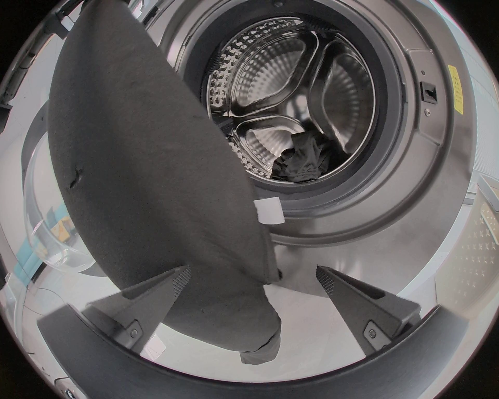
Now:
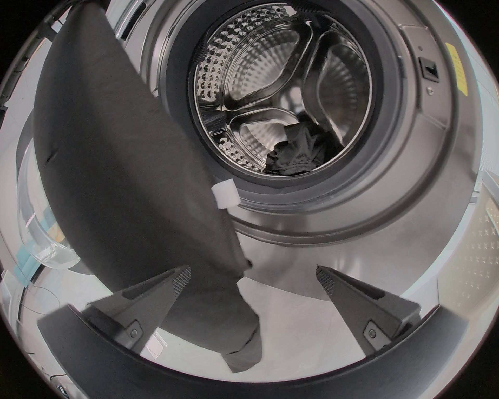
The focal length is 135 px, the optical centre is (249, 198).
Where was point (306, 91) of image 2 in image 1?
[311, 99]
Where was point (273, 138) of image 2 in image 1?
[277, 144]
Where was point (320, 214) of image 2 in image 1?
[326, 218]
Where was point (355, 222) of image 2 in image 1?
[357, 225]
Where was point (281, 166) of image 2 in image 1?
[290, 174]
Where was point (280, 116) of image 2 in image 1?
[285, 123]
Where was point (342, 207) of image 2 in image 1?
[346, 212]
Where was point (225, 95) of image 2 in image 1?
[232, 101]
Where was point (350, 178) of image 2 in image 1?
[353, 187]
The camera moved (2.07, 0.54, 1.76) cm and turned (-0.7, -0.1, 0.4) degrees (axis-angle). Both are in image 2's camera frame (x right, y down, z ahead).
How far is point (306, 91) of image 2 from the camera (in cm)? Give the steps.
Match in image 1: (311, 99)
Lens distortion: too large to triangulate
Estimated depth ≈ 28.2 cm
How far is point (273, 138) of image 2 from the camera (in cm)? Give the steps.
Match in image 1: (277, 144)
Lens distortion: small
Corrected for the turn = (277, 144) rotated by (0.7, 0.1, -0.4) degrees = (277, 142)
Disparity in x = 277 - 273 = 4 px, too small to triangulate
Estimated depth ≈ 42.4 cm
